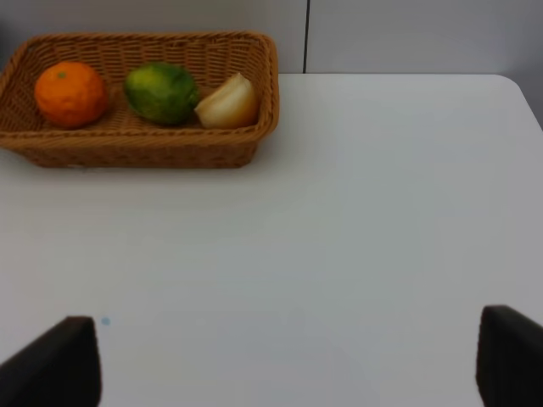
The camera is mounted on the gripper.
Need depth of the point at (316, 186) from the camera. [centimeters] About 53.1cm.
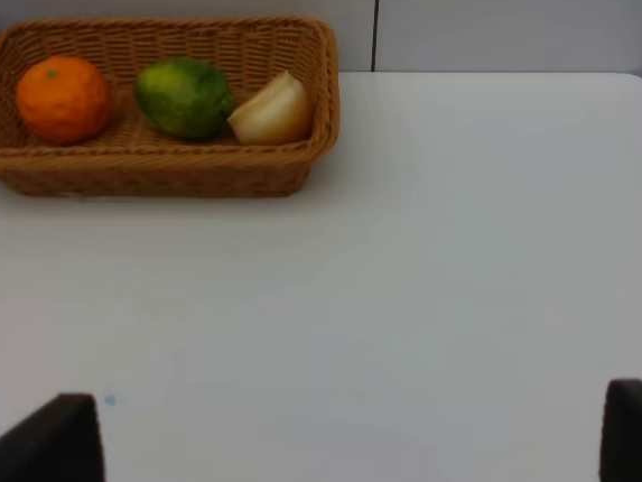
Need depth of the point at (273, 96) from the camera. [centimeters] About 53.3cm.
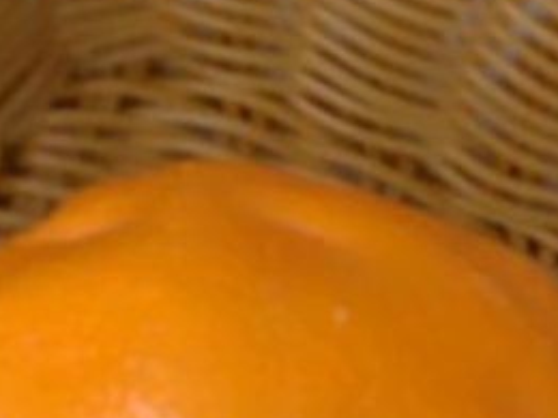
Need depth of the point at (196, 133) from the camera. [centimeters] About 20.1cm.
